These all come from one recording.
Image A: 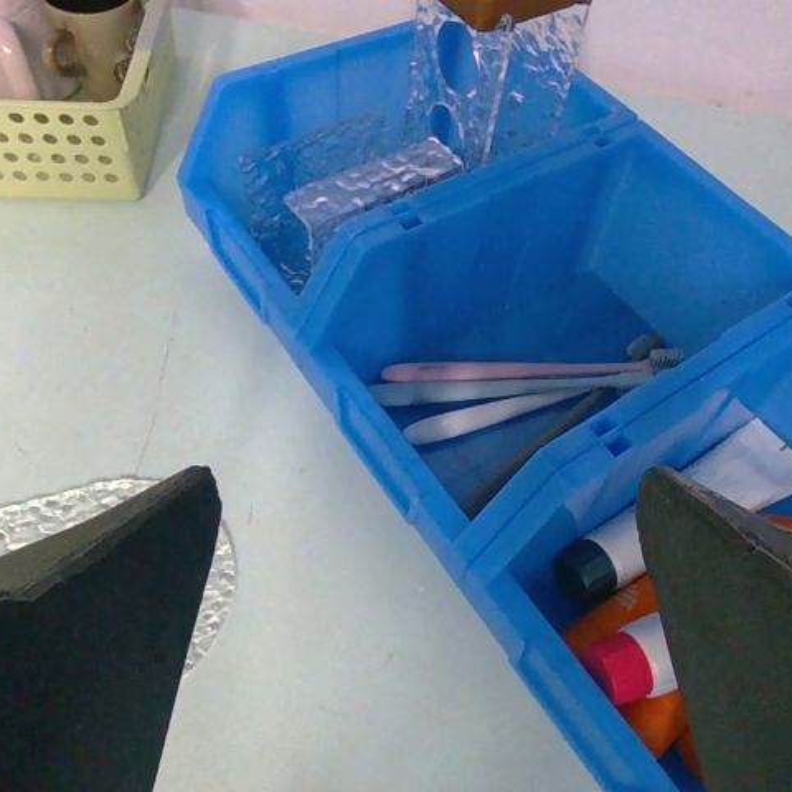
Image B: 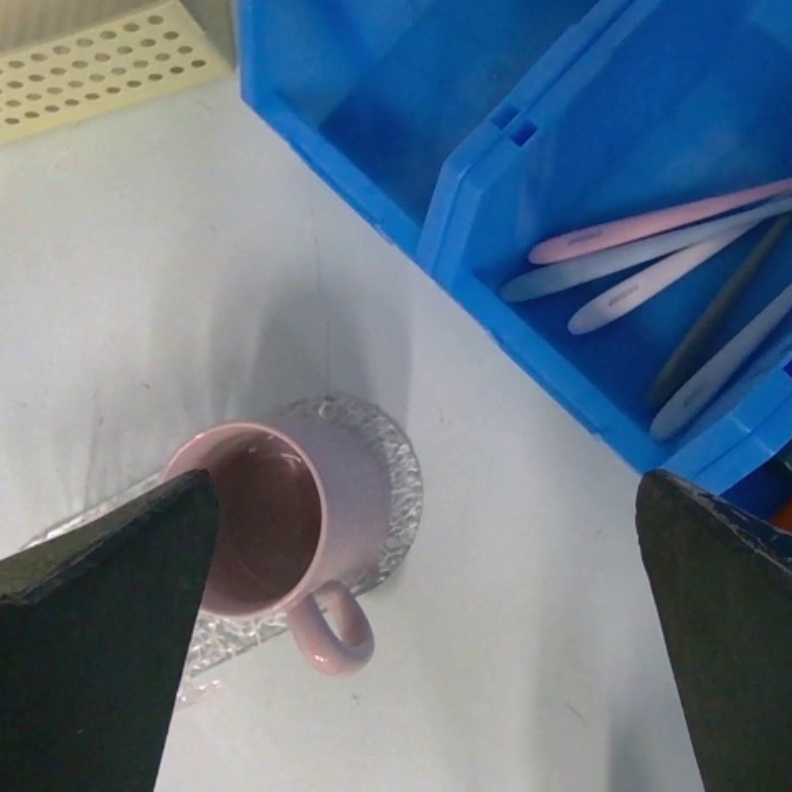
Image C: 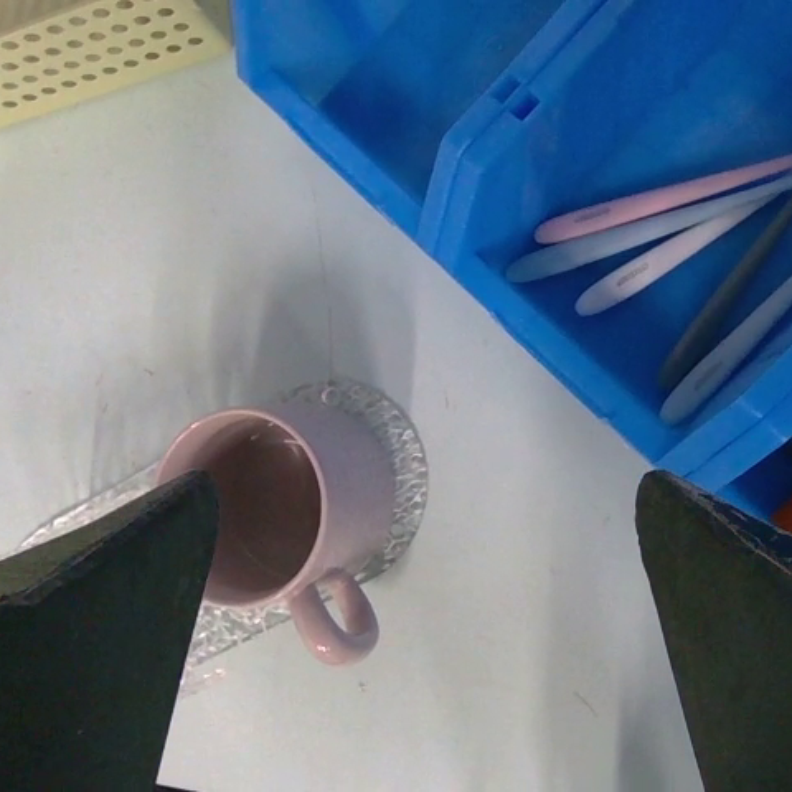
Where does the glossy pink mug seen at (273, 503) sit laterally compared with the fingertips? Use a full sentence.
The lateral offset of the glossy pink mug seen at (273, 503) from the gripper fingertips is 86 millimetres left.
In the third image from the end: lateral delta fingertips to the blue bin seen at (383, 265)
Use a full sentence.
Seen from the wrist camera, the blue bin seen at (383, 265) is offset from the fingertips by 21 millimetres left.
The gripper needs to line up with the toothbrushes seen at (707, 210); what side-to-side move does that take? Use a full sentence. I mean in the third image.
The side offset from the fingertips to the toothbrushes seen at (707, 210) works out to 139 millimetres right.
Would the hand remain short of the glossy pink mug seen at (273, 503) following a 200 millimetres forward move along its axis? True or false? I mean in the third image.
False
